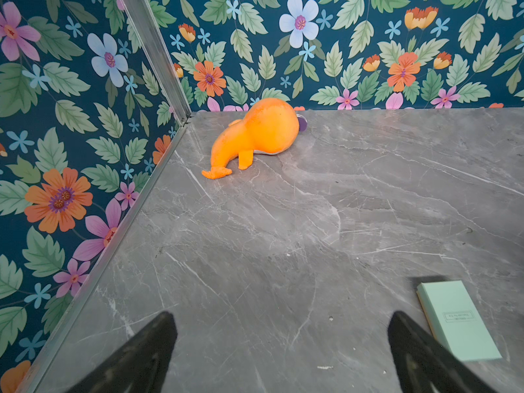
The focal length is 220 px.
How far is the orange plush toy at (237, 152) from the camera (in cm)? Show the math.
True size ≈ 22.0 cm
Edges: (206, 177), (293, 108)
Size in the image = √((293 − 206)² + (177 − 108)²) = 111 px
Depth = focal length × true size ÷ size in the image = 220 × 22.0 ÷ 111 = 43.6 cm
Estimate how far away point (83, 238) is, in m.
0.398
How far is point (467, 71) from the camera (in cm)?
50.1
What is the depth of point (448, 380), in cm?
6.9
